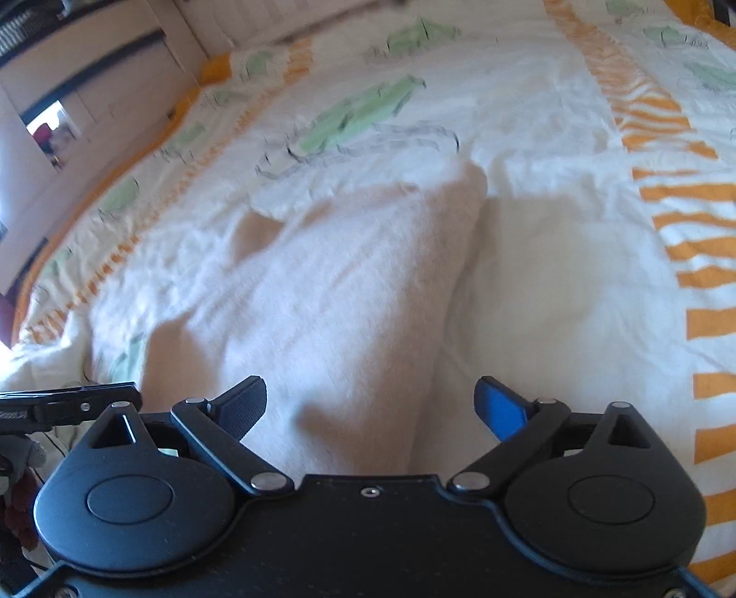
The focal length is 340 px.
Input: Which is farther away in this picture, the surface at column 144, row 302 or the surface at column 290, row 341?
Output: surface at column 144, row 302
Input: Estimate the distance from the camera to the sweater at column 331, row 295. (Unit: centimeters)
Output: 16.7
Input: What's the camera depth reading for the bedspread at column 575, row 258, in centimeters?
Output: 17.2
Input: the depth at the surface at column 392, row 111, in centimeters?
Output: 42.3
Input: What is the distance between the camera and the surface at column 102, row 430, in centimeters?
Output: 6.4
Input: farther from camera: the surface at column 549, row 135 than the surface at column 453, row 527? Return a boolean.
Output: true
